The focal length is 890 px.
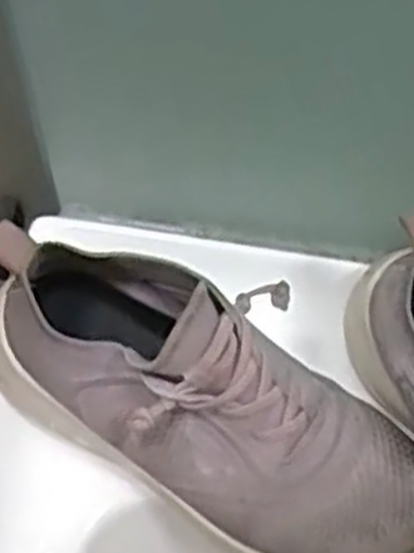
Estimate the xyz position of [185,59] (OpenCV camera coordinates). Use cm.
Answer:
(-1.1, -10.5, 45.6)

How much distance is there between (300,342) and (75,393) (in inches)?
5.36

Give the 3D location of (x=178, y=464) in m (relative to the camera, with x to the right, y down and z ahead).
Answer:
(-0.013, 0.084, 0.389)

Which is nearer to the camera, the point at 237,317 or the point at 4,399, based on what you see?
the point at 237,317

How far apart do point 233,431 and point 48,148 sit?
18.3 cm

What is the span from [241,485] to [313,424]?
4.2 cm

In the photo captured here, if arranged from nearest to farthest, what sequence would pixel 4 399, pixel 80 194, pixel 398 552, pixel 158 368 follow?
pixel 158 368
pixel 398 552
pixel 4 399
pixel 80 194

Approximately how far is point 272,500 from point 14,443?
137mm

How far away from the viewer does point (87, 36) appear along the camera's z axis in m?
0.431

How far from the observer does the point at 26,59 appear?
0.433 metres

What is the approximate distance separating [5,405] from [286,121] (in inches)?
8.30

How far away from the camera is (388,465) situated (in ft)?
1.299

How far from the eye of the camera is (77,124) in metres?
0.464

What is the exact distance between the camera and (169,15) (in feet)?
1.431

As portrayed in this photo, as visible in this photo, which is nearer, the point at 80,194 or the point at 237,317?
the point at 237,317

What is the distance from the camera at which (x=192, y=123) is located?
1.570ft

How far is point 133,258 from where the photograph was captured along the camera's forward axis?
0.386 m

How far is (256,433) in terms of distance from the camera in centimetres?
37.7

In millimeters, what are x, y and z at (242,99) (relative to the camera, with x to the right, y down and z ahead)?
(19, -90, 477)

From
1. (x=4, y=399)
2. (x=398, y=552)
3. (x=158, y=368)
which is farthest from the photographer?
(x=4, y=399)

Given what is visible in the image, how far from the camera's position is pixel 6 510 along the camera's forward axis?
1.432 feet

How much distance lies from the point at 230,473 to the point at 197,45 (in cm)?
20.9

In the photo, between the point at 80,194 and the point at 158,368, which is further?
the point at 80,194
